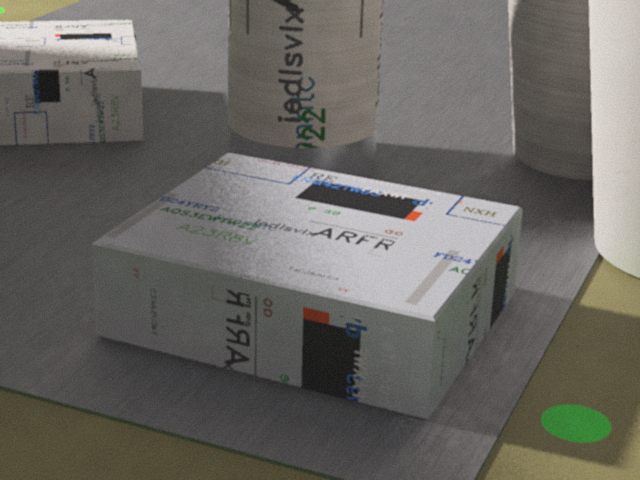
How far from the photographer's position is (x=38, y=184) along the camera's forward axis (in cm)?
43.5

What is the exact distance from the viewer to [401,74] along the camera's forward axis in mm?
563

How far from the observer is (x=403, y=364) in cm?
30.1

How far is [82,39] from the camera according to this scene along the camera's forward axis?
49.6 centimetres

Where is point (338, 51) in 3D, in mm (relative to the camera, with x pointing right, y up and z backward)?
(6, 62, -420)

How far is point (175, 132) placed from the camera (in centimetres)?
48.6

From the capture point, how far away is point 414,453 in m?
0.29

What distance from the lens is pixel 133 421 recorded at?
302 millimetres

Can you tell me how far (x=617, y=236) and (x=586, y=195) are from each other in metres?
0.06

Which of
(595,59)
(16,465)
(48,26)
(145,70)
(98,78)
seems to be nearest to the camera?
(16,465)

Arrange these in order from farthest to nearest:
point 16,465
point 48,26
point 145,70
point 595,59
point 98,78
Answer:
point 145,70 > point 48,26 > point 98,78 > point 595,59 > point 16,465

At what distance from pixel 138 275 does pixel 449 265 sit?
7.9 centimetres

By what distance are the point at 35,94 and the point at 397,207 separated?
171 mm

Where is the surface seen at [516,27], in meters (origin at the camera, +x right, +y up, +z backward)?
(0.069, 0.075, -0.447)

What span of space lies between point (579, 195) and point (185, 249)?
17.0 cm

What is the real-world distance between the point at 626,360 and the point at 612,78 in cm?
8.2

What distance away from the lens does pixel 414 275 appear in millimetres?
314

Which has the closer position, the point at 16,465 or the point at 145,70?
the point at 16,465

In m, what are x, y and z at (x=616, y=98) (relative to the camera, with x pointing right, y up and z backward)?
(0.084, 0.040, -0.363)

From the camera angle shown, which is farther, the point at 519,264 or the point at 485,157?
the point at 485,157

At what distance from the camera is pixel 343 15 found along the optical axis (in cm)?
41.6

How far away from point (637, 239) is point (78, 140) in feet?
0.69

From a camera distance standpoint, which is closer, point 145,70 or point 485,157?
point 485,157
